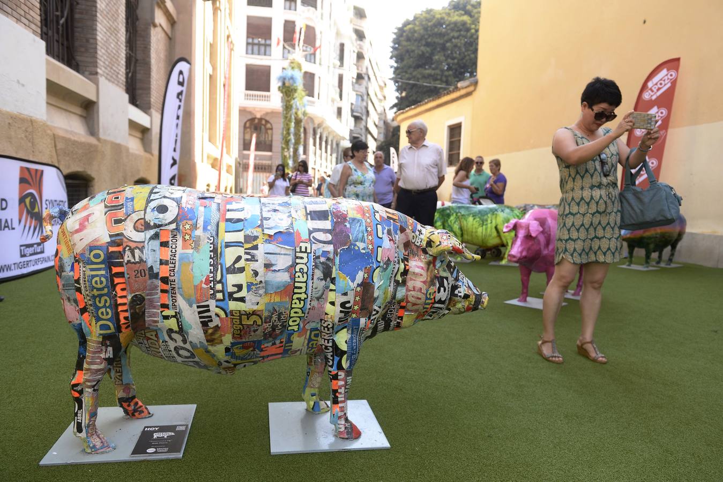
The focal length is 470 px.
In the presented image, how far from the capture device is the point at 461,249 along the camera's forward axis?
2152mm

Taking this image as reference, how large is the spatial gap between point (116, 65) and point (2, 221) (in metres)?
4.68

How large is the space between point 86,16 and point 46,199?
3519 millimetres

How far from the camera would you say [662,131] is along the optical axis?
8.28m

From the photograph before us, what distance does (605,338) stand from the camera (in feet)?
12.9

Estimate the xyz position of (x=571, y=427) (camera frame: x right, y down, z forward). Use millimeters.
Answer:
(1099, 974, 2453)

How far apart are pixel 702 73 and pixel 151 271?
31.0 feet

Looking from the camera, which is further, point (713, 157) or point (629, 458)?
point (713, 157)

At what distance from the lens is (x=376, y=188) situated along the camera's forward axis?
6.20 m

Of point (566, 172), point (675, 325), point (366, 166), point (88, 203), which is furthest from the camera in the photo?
point (366, 166)

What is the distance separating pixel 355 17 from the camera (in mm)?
46781

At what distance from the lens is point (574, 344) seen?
12.3ft

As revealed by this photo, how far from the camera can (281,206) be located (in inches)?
78.2

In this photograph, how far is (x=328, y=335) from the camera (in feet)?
6.63

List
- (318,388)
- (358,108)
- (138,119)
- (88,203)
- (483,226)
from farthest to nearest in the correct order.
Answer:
1. (358,108)
2. (138,119)
3. (483,226)
4. (318,388)
5. (88,203)

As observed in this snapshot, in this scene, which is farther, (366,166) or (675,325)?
(366,166)

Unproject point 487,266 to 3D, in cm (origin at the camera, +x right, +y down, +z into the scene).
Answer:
(199, 41, 740)

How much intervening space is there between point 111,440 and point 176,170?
4819 mm

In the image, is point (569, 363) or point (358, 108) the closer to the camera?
point (569, 363)

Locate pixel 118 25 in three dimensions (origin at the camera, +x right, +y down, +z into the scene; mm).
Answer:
(-4283, -3788, 8258)

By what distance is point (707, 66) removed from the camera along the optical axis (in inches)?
309

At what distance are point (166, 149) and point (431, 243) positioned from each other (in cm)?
506

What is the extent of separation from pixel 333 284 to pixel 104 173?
6.98m
